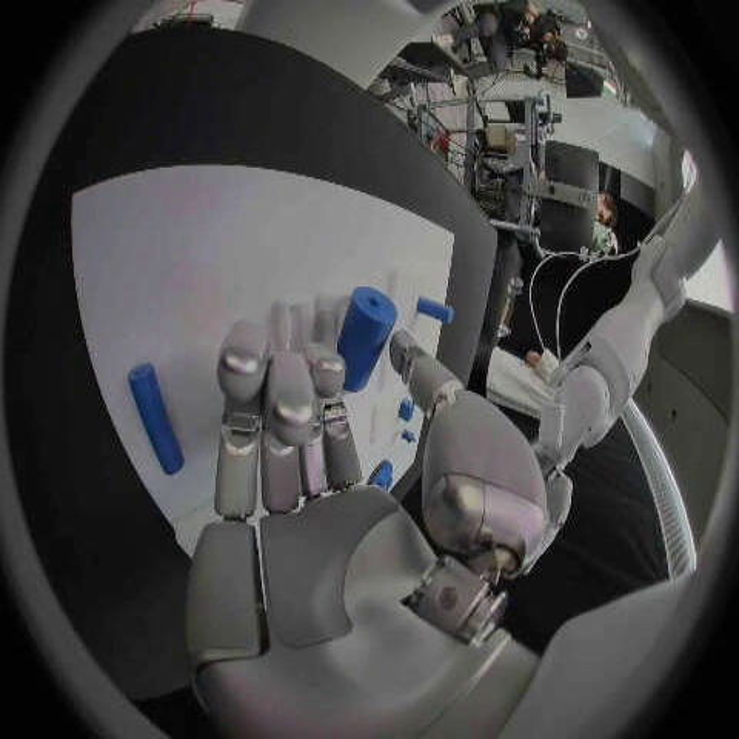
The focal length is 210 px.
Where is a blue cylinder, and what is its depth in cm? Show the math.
Location: (365, 336)
Edge pixels: (341, 334), (384, 346)
Size in the image = √((384 - 341)² + (346 - 334)²) = 45 px
Actual size ≈ 3.0 cm
Depth = focal length · actual size / size in the image = 210 · 3.0 / 45 = 14.0 cm
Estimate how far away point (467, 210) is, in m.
0.285
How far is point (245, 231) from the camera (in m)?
0.089
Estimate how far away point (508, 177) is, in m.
1.070
